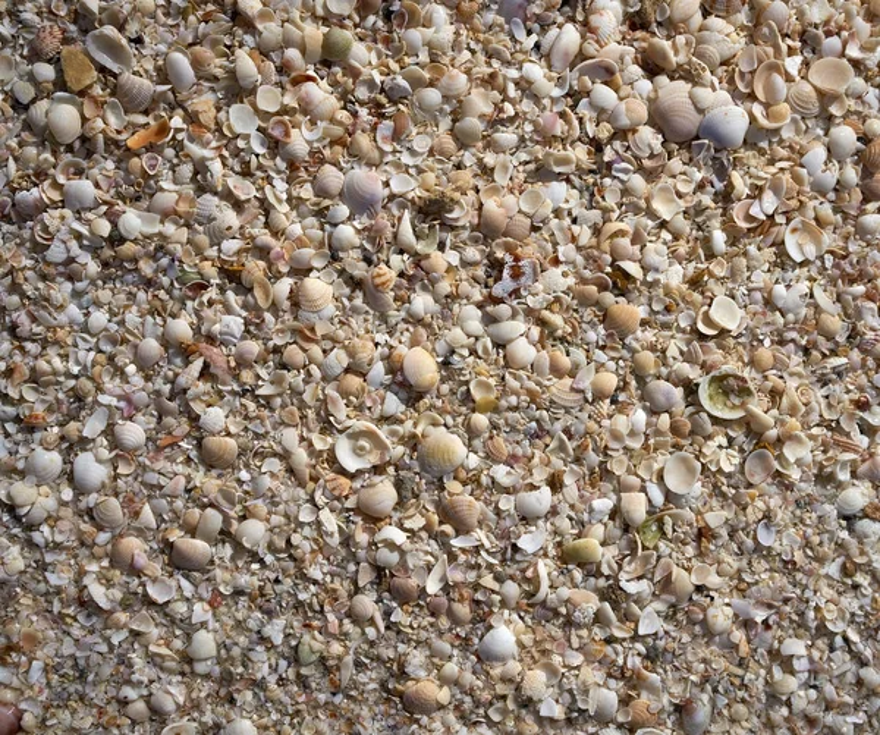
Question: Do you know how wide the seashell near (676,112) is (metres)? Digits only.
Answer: 0.027

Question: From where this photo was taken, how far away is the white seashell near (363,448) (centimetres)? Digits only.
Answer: 57.2

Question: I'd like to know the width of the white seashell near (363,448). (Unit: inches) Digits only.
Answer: 0.9

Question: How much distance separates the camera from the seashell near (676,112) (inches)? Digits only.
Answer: 23.6

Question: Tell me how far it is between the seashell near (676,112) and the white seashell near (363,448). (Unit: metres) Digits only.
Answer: 0.207

